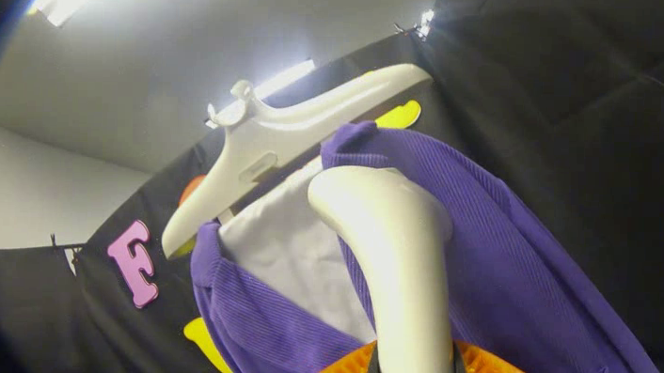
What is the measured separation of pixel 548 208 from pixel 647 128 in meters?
0.400

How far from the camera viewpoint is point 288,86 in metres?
1.013

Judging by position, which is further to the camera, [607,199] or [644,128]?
[607,199]

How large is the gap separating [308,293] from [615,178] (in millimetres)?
690

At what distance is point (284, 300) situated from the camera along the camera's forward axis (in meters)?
0.216

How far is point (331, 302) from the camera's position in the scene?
207 mm

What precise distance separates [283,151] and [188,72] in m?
2.408

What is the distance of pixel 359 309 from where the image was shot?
0.198 meters

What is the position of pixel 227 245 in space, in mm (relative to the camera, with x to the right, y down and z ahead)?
(-90, 54, 244)

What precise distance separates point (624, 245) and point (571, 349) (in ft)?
2.056

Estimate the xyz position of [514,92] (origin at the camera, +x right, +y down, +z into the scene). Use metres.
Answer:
(0.474, -0.308, 0.693)

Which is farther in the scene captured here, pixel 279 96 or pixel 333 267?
pixel 279 96

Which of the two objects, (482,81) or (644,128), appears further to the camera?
(482,81)

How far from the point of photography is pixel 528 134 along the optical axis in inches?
27.73

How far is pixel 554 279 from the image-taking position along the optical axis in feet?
0.483

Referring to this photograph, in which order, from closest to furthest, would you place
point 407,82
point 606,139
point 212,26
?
point 407,82 → point 606,139 → point 212,26

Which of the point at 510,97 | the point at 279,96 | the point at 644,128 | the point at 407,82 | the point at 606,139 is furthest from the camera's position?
the point at 279,96

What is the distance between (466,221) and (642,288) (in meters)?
0.729

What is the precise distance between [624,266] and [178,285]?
1267 mm

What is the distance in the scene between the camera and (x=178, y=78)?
2.141m

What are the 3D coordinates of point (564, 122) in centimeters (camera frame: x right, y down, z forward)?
(53.7, -19.2, 56.7)

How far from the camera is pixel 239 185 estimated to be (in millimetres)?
284

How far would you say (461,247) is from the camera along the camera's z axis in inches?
6.94
